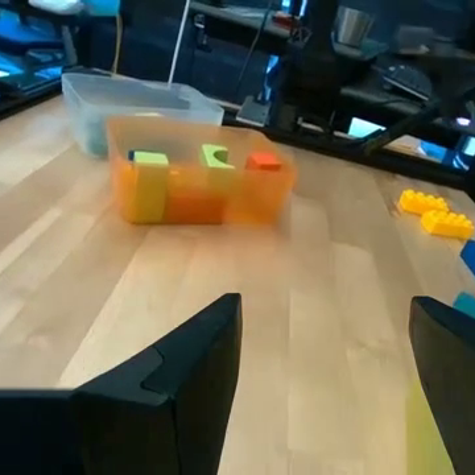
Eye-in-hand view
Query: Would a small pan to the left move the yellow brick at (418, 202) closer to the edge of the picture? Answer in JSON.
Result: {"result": "yes"}
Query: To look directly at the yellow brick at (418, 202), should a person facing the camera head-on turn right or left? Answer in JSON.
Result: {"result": "left"}
